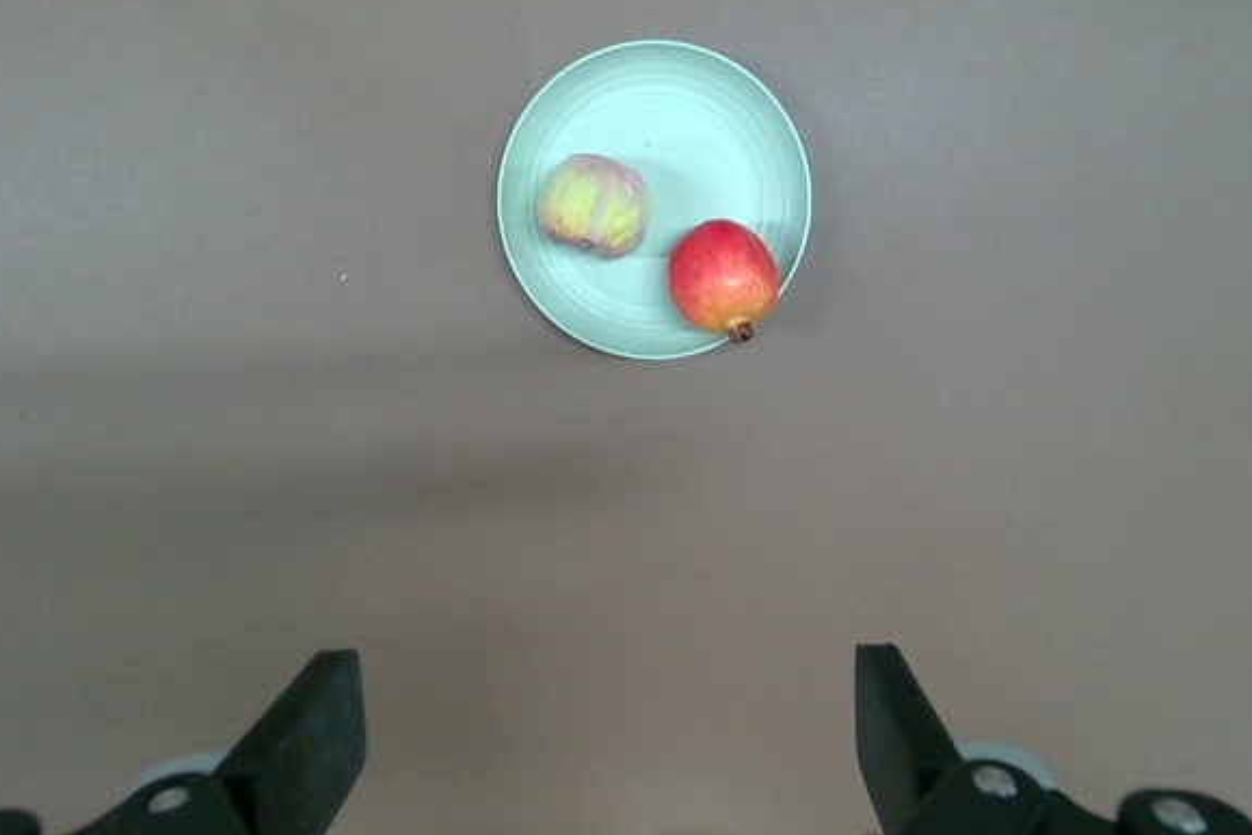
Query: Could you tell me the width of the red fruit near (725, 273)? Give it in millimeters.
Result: Approximately 76 mm.
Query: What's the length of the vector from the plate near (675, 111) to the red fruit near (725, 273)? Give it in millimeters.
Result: The distance is about 138 mm.
